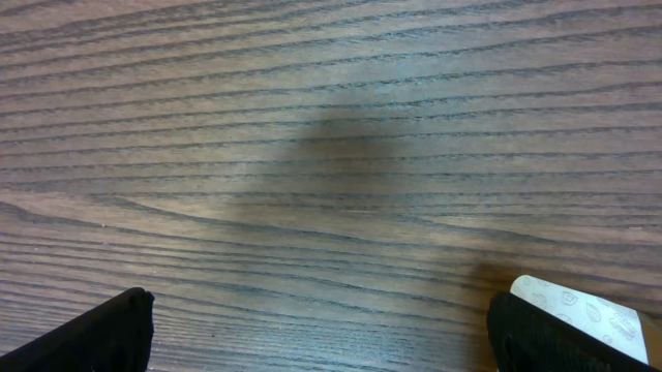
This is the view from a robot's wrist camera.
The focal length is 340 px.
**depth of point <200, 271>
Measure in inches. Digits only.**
6.3

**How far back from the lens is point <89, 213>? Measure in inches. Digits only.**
6.3

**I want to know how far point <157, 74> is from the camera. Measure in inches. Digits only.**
5.9

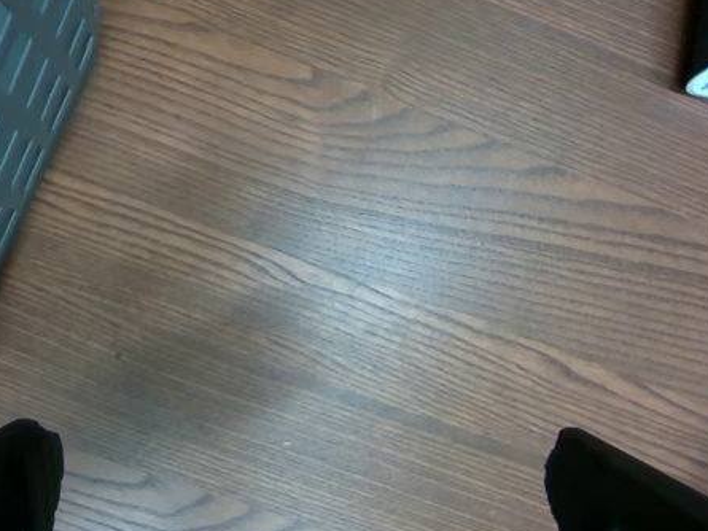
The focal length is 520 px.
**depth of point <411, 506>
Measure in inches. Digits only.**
13.7

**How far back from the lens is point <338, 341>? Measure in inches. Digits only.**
13.4

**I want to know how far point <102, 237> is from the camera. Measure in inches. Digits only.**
12.3

